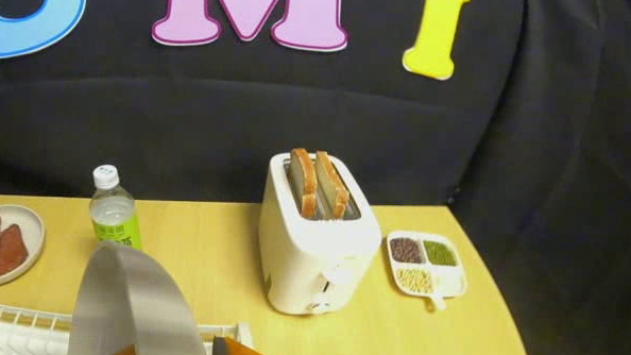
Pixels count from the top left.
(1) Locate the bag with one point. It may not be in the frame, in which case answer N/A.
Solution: N/A
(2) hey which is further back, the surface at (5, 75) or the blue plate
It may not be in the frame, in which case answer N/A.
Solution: N/A
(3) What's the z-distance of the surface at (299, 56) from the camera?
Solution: 61.2 cm.
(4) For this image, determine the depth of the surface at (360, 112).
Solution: 73.1 cm.
